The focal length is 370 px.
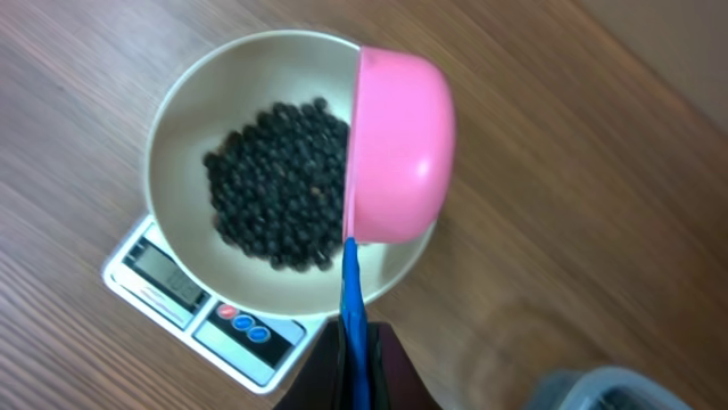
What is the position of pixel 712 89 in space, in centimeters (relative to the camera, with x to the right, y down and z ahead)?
(37.6, -12.2, 39.0)

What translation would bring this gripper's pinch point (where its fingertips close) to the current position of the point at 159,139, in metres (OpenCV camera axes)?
(-0.111, -0.071, 0.108)

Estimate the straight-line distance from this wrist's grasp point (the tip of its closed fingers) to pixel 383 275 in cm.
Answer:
13.2

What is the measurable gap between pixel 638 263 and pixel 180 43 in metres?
0.469

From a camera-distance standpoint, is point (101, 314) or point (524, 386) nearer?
point (101, 314)

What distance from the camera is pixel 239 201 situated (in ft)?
0.832

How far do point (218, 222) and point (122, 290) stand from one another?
0.306ft

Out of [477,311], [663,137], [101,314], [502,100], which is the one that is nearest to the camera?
[101,314]

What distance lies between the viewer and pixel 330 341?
79mm

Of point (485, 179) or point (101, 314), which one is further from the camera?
point (485, 179)

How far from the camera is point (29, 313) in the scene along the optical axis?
0.881ft

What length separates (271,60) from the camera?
236 mm

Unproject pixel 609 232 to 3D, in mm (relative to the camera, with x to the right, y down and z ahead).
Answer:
(243, 28, 357)

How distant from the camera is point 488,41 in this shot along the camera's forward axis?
356mm

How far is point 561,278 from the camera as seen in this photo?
13.52 inches

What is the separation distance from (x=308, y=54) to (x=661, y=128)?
1.228 feet

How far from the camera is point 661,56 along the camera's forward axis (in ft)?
1.268

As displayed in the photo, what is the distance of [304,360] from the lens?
29.7 centimetres

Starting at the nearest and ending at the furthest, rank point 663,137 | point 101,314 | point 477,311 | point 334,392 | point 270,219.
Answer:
point 334,392
point 270,219
point 101,314
point 477,311
point 663,137

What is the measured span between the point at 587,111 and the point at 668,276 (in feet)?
0.599

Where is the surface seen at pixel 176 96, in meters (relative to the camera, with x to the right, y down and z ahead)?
(-0.102, -0.060, 0.204)

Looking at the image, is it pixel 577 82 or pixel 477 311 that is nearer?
pixel 477 311

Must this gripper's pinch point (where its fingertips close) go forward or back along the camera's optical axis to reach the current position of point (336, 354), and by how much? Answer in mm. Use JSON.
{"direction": "back", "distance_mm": 22}

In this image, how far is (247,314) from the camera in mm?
275

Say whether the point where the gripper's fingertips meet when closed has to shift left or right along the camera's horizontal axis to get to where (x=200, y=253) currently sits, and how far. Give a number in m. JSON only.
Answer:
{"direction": "left", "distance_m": 0.095}

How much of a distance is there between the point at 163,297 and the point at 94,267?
63mm

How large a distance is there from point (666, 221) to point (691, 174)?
0.196ft
